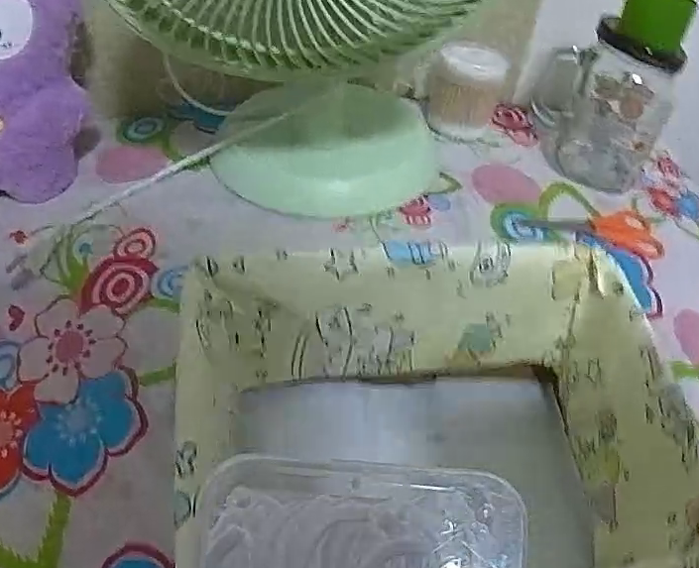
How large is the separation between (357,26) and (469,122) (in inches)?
9.28

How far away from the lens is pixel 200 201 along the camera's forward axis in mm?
430

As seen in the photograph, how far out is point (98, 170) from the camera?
0.455 m

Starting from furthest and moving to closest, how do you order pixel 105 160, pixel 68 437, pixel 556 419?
1. pixel 105 160
2. pixel 556 419
3. pixel 68 437

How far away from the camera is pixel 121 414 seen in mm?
304

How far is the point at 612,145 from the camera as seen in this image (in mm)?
453

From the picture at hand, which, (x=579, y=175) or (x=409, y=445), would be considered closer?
(x=409, y=445)

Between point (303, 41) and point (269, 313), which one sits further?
point (303, 41)

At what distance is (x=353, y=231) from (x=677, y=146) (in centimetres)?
47.8

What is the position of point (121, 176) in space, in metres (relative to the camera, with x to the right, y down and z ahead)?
(-0.172, -0.092, 0.448)

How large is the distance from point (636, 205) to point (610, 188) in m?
0.027

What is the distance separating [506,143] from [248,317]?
34.2 centimetres

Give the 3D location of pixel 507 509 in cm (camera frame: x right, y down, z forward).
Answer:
(2.9, 4.0, 10.3)

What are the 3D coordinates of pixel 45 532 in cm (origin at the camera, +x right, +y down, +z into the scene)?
(-15.2, 11.4, 25.4)

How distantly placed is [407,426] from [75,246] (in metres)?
0.257

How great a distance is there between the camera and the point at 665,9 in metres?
0.373

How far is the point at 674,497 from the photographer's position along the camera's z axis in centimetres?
20.8

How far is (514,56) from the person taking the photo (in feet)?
1.790

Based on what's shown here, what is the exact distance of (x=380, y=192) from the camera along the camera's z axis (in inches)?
17.05

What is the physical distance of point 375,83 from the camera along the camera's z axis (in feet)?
1.786

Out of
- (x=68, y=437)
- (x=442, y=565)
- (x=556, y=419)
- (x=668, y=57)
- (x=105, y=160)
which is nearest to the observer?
(x=442, y=565)

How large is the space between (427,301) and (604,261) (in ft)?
0.287

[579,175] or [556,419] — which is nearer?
[556,419]
